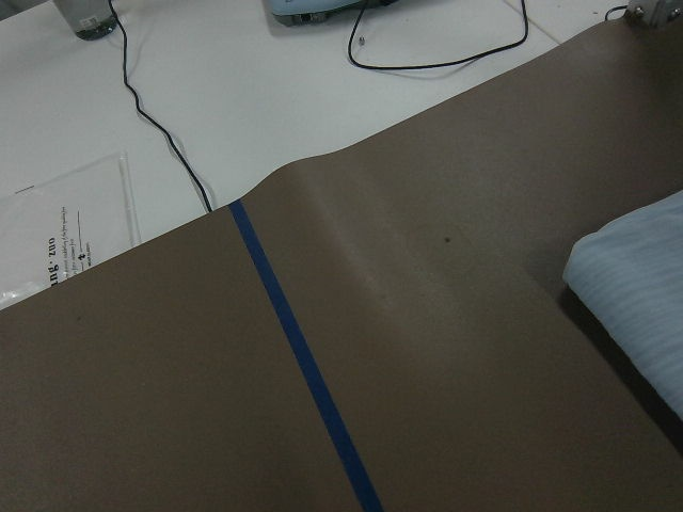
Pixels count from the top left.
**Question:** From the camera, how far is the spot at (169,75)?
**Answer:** 66.1 cm

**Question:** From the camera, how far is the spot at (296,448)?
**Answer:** 28.5 cm

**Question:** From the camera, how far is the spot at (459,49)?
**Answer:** 59.4 cm

